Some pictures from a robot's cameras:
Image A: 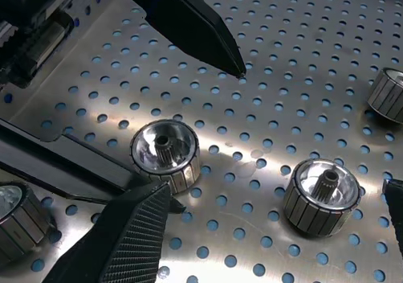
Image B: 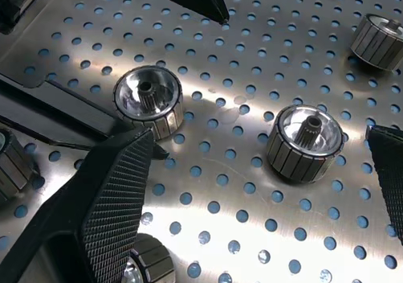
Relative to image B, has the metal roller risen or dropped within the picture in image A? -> dropped
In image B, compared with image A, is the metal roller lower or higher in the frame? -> higher
